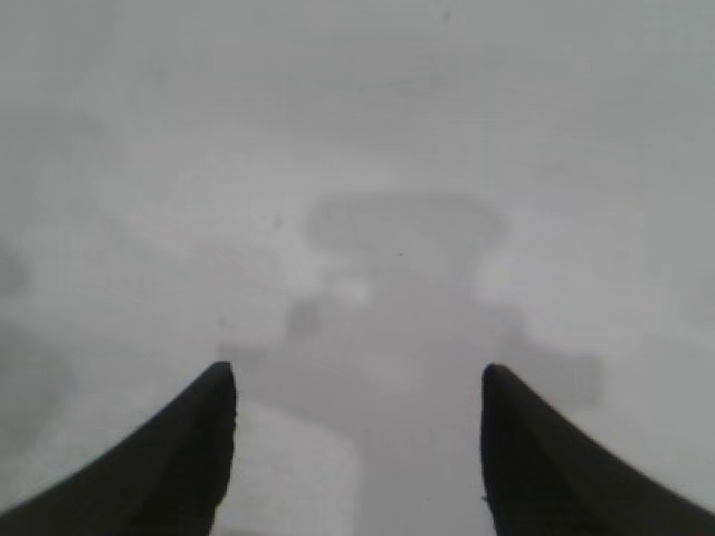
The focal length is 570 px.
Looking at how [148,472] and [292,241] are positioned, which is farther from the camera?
[292,241]

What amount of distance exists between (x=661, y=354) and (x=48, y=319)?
28.2cm

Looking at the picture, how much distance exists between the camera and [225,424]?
4.33 inches

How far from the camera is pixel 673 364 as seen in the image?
254mm

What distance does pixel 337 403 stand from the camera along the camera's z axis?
0.263m

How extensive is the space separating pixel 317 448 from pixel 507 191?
147 mm

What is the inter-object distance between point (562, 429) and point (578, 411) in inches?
7.01

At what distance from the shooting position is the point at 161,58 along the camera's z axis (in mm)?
282

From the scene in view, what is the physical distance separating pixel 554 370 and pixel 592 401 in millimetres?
21

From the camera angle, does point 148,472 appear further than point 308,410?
No

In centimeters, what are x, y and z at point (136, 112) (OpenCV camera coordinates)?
(-10.9, -7.0, 28.1)

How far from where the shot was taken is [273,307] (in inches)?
10.59

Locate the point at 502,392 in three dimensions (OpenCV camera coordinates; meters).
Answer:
(0.026, 0.025, 0.106)

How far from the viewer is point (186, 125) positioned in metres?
0.279

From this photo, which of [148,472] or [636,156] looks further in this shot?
[636,156]

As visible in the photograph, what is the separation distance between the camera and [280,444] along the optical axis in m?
0.263

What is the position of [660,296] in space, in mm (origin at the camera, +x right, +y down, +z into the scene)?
(133, 18, 257)

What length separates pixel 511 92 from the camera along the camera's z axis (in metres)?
0.270

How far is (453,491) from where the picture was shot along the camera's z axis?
256mm

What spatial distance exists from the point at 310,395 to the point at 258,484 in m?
0.046

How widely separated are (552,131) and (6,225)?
0.867 ft
